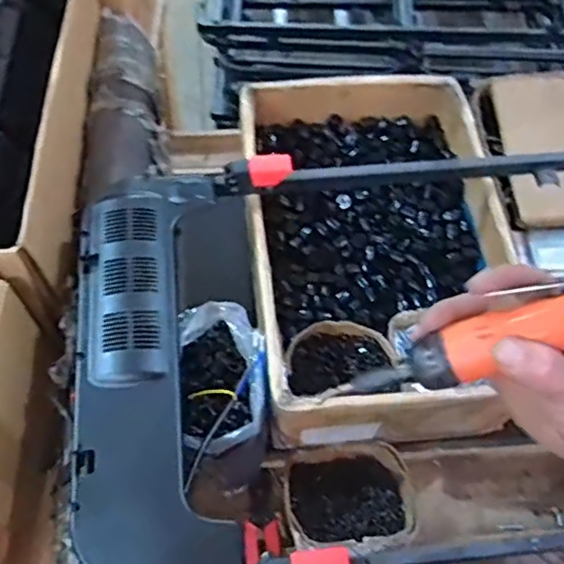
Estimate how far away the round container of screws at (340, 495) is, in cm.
83.2
